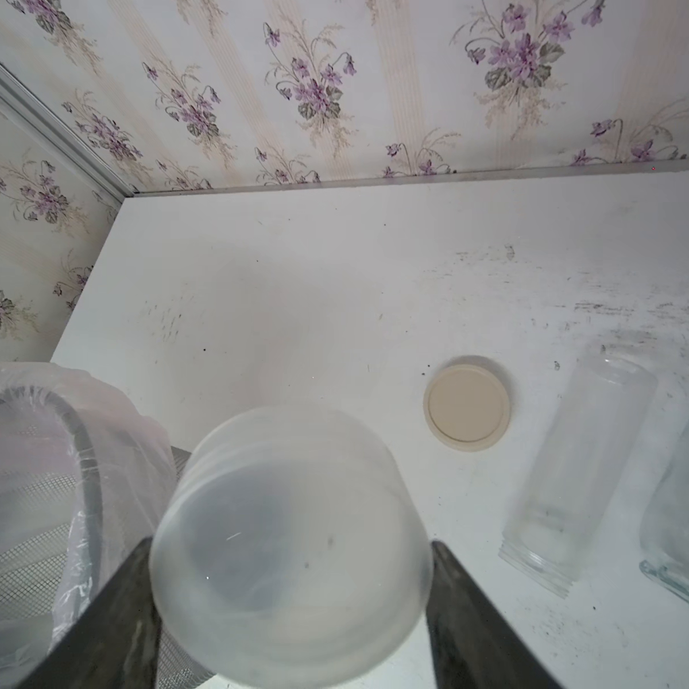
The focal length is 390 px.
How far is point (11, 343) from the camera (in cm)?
73.2
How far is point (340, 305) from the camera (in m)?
0.51
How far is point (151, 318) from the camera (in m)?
0.66
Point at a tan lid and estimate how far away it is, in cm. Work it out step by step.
Position in the image: (464, 395)
Edge pixels: (440, 440), (494, 375)
Apparent span = √((494 - 440)² + (440 - 375)²) = 85 px
Real span ≈ 8.2 cm
Depth = focal length × real span / apparent span = 390 × 8.2 / 85 = 37.6 cm
